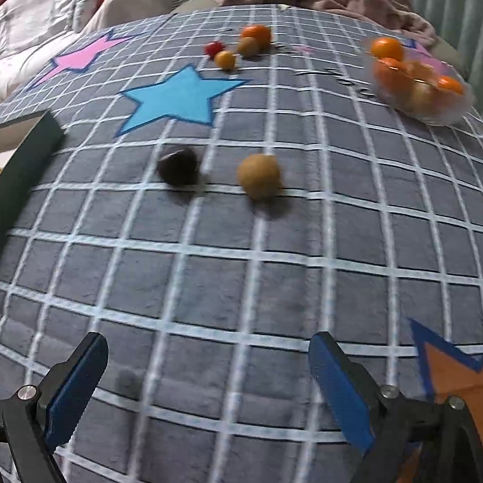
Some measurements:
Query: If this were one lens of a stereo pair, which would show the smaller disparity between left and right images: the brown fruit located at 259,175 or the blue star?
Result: the blue star
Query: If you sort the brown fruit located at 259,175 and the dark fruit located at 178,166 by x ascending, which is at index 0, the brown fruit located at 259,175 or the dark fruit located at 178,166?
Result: the dark fruit
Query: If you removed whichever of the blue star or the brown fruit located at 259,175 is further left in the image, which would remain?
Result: the brown fruit
